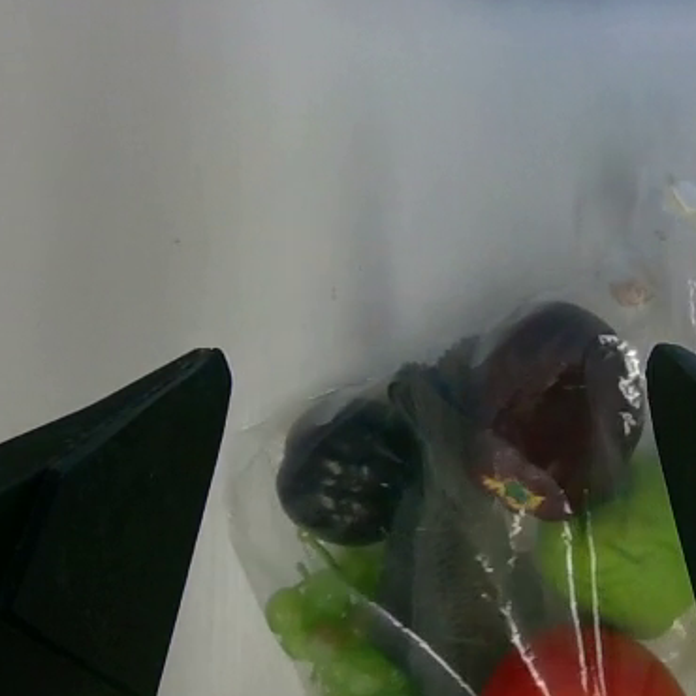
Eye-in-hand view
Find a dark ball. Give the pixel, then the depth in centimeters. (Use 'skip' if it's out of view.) (347,469), 30 cm
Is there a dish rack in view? no
